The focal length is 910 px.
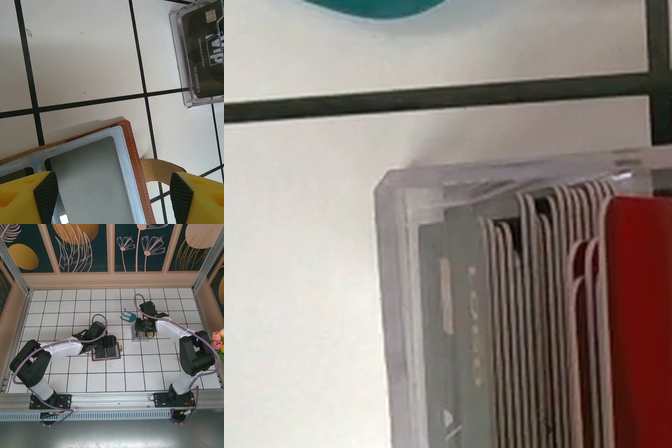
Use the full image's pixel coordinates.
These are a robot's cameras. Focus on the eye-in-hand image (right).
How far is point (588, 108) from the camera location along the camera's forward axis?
157 millimetres

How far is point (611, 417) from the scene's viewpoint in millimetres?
91

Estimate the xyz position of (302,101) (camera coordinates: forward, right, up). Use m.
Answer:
(0.174, -0.027, 0.023)

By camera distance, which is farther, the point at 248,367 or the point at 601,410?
the point at 248,367

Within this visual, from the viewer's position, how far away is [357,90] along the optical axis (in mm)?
170

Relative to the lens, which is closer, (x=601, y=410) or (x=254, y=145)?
(x=601, y=410)

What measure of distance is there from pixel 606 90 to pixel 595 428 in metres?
0.079

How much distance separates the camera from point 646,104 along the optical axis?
154mm

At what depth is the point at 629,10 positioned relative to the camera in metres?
0.154

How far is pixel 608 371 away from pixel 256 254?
0.101 meters

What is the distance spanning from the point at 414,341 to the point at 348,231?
0.94 inches

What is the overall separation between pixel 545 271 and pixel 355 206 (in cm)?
8.1

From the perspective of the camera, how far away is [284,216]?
0.175 metres

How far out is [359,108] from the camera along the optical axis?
0.559 feet

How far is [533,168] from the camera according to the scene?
157 millimetres

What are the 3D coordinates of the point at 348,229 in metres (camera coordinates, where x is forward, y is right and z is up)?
(0.171, -0.018, -0.001)
